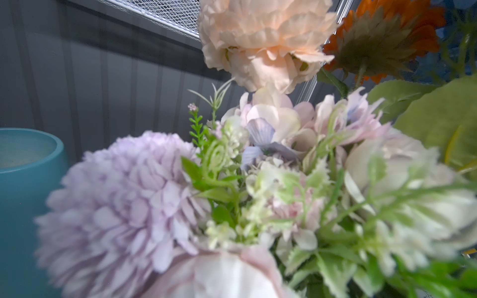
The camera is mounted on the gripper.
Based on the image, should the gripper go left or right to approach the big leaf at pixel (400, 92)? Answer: right
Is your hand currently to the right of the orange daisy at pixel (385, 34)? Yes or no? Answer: No.
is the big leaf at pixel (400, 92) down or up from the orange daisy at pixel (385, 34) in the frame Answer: down
